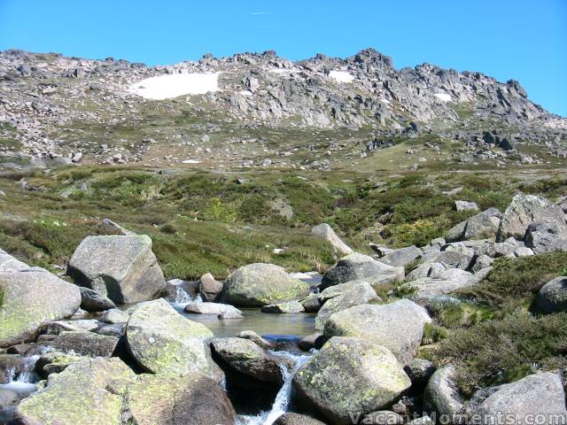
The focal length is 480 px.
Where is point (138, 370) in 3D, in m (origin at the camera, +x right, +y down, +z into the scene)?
(-3.26, 3.56, 10.89)

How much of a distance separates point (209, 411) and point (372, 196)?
47.2m

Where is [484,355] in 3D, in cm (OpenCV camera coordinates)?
(404, 288, 973)

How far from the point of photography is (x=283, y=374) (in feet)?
37.8

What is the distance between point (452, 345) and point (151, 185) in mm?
52756

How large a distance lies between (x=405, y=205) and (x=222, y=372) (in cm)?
3894

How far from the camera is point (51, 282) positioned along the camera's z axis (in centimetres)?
1493

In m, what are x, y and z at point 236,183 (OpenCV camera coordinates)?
(-5.71, -3.47, 58.22)

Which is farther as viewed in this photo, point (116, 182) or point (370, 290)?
point (116, 182)

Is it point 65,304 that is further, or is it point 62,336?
point 65,304

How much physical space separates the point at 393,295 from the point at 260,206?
34495mm

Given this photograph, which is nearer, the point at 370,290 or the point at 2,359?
the point at 2,359

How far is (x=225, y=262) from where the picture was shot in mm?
28234

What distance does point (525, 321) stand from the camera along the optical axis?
412 inches

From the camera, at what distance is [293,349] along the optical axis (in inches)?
530

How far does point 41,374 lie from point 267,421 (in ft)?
17.5

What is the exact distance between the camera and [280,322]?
17.2 metres

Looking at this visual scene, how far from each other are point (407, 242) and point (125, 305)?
1077 inches

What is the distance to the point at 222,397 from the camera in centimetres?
1027

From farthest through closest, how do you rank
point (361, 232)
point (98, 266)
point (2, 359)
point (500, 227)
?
point (361, 232) > point (500, 227) > point (98, 266) > point (2, 359)

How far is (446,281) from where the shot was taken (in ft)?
56.3

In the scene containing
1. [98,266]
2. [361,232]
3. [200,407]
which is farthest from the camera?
[361,232]

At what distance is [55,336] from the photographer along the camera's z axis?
12688mm
